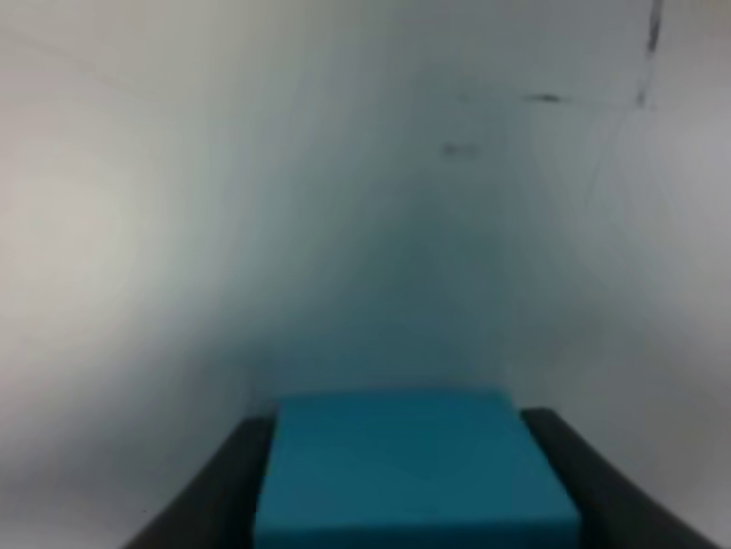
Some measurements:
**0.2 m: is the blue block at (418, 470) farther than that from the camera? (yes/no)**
no

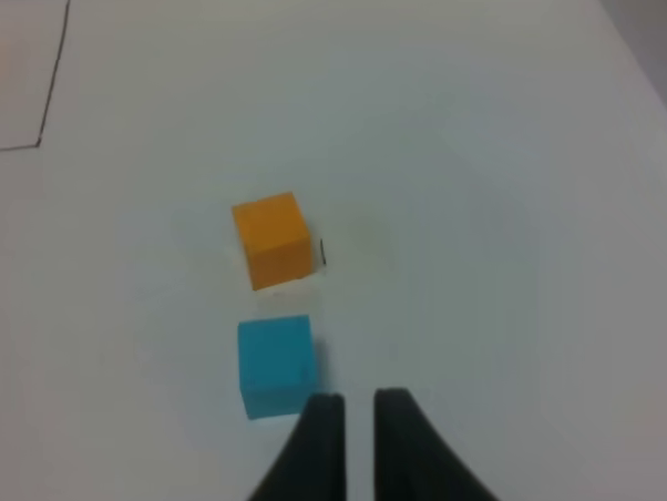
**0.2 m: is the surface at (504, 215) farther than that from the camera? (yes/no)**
yes

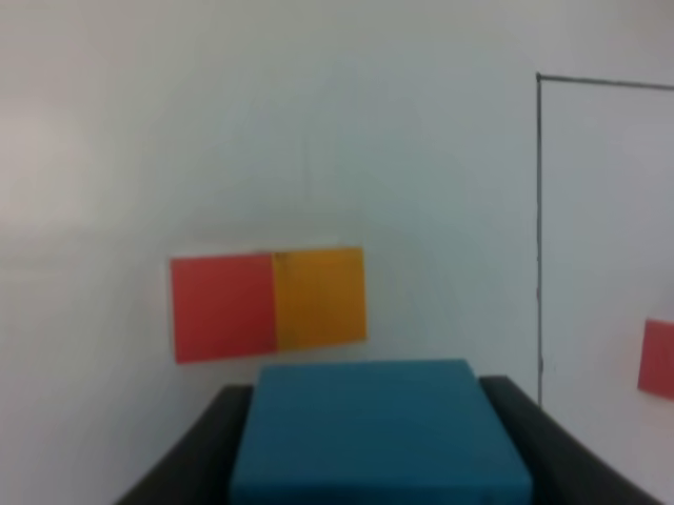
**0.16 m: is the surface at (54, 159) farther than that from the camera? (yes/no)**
yes

